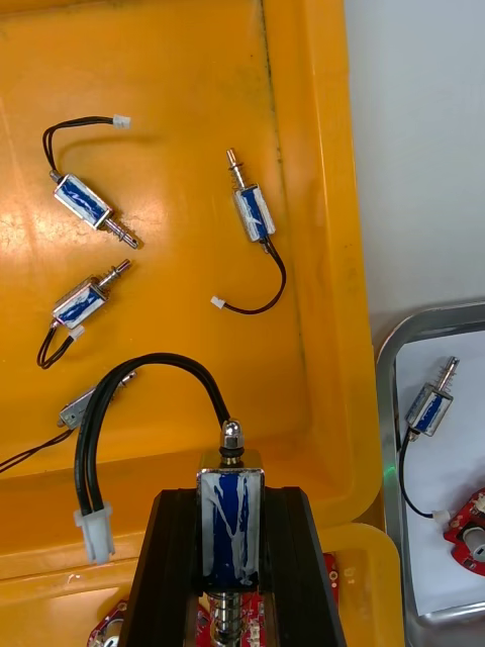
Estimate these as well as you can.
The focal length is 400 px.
which is nearer, point x=69, y=472 or point x=143, y=24
point x=143, y=24
What is the depth value of point x=249, y=318, in cm? Digits only.
25.0
From point x=278, y=482, how far is point x=153, y=423, in cm? Digits only.
8.9
Identify the one closer to the camera: point x=153, y=423 or point x=278, y=482.
point x=278, y=482
Let me know whether point x=260, y=108 is farther from the camera than 40 centimeters. Return a boolean.
False
At what distance from the camera does point x=182, y=257 appear, in cm? Digits only.
24.1
